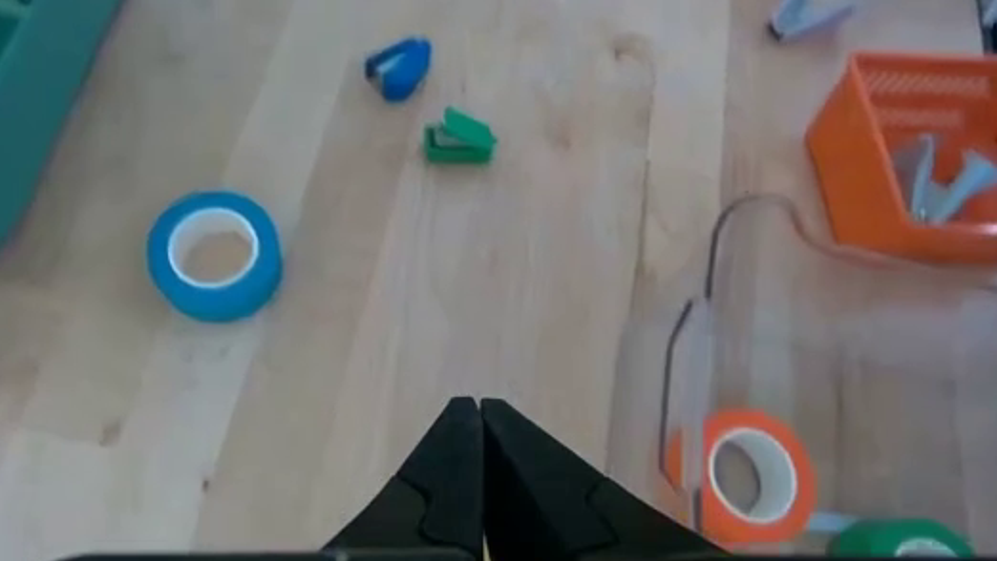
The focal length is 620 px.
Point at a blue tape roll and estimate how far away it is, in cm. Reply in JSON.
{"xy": [214, 210], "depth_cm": 30.4}
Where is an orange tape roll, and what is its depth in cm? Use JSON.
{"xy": [770, 523], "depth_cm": 27.8}
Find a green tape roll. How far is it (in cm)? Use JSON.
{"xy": [873, 537], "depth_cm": 28.6}
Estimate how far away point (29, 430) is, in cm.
28.3
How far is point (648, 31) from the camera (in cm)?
40.6
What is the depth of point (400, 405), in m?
0.30
